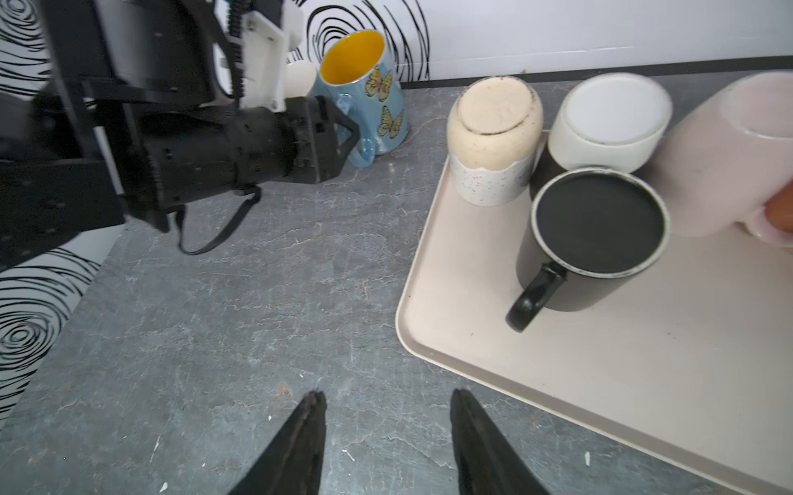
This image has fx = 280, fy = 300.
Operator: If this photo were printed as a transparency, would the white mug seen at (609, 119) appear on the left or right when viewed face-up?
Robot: right
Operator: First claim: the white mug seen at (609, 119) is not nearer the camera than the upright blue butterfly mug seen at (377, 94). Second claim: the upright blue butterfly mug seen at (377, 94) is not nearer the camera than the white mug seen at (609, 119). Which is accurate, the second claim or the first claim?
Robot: the second claim
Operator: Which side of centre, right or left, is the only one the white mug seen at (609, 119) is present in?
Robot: right
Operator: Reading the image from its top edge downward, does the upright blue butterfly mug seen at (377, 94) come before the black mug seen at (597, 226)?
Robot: yes
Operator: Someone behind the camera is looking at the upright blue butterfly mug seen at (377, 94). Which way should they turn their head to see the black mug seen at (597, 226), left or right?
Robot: right
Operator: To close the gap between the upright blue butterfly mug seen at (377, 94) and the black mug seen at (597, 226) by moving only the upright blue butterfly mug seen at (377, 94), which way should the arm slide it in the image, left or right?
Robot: right
